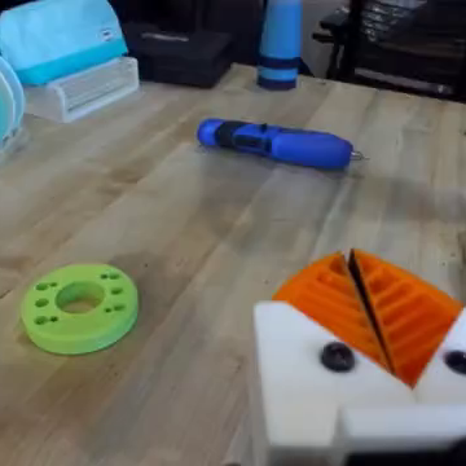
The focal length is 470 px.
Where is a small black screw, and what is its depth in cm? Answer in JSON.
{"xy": [337, 354], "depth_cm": 11.5}
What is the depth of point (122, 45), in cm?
79.3
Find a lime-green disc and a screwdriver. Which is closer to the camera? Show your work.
Lime-green disc: pixel (80, 299), depth ~ 40.1 cm
Screwdriver: pixel (316, 149), depth ~ 59.9 cm
Depths: 40.1 < 59.9
Closer: lime-green disc
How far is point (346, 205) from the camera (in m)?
0.555
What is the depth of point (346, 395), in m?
0.102
